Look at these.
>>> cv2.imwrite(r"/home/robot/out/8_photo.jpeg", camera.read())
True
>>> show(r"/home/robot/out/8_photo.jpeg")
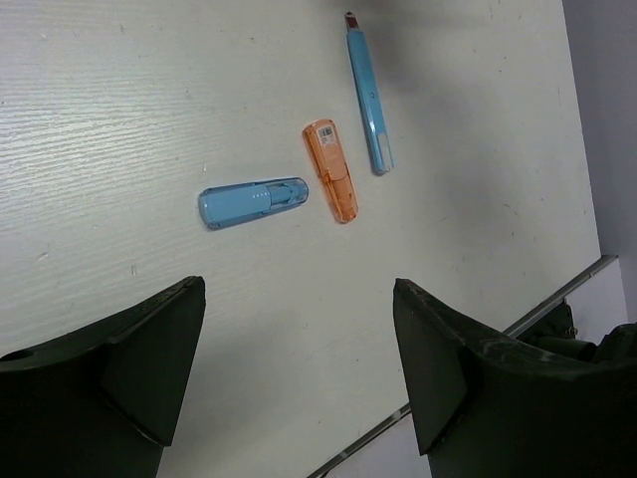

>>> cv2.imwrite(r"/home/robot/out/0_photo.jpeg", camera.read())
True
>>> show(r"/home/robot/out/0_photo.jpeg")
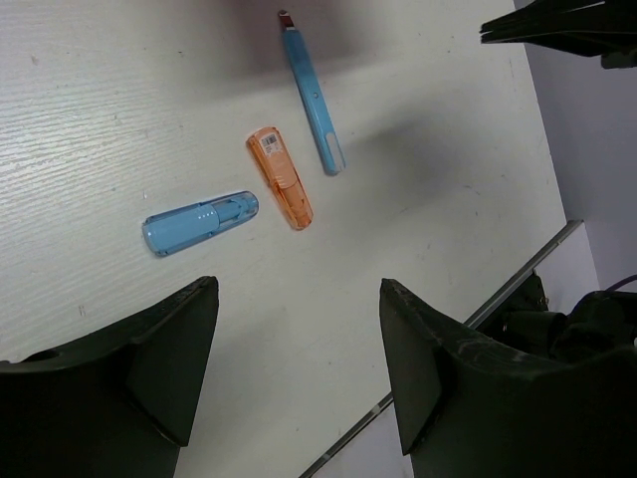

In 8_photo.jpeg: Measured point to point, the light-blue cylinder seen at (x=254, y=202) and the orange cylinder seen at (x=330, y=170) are 7 cm apart.
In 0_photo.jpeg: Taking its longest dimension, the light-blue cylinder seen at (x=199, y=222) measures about 9 cm.
